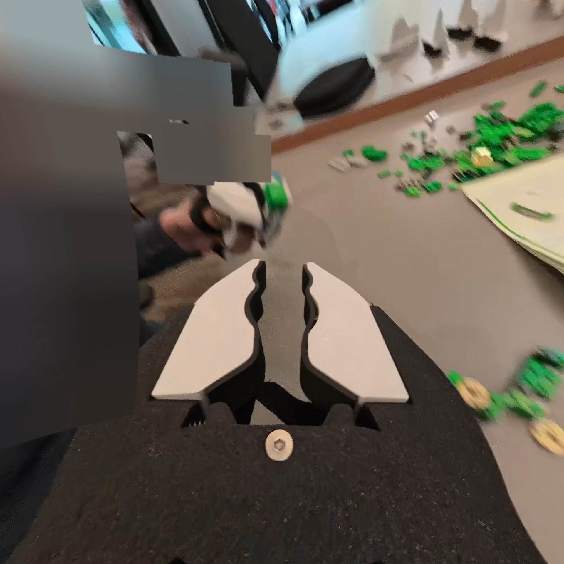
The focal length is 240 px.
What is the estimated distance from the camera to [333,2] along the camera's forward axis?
1.983 m

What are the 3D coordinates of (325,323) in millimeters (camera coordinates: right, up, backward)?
(16, -15, -86)

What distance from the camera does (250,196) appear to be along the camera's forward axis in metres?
0.166

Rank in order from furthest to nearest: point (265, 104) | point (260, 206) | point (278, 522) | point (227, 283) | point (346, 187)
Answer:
point (265, 104) > point (346, 187) > point (260, 206) > point (227, 283) > point (278, 522)

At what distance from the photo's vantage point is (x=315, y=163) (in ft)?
1.437

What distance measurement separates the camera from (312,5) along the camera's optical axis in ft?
6.254

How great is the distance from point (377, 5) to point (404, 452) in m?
1.461

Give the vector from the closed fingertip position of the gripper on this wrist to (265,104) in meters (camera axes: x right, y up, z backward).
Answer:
(-0.048, 0.496, -0.532)

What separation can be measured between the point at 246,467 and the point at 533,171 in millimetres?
389

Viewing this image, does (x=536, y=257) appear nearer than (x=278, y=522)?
No

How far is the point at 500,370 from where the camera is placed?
173 millimetres

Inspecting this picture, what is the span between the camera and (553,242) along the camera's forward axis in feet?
0.656

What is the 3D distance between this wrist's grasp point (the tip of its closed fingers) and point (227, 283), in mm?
46

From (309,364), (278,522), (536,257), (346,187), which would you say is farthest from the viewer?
(346,187)

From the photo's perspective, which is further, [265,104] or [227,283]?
[265,104]

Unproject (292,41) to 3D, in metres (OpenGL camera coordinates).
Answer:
(0.051, 1.148, -1.132)

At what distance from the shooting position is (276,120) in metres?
0.561

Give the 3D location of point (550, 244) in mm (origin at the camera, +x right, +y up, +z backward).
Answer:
(226, 31, -199)

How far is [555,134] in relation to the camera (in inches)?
10.69

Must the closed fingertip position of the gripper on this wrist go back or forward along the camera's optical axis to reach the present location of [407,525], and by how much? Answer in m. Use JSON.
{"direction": "back", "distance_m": 0.104}

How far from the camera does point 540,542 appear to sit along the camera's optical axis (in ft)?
0.414

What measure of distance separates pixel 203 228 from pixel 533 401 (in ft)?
0.885

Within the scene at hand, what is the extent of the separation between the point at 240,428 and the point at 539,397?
8.17 inches

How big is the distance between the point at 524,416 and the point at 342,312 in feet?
0.549

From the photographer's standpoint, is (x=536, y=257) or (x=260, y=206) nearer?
(x=260, y=206)

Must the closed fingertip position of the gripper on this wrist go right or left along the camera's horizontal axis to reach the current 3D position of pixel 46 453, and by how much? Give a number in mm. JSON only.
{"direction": "left", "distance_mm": 192}

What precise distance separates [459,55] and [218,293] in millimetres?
628
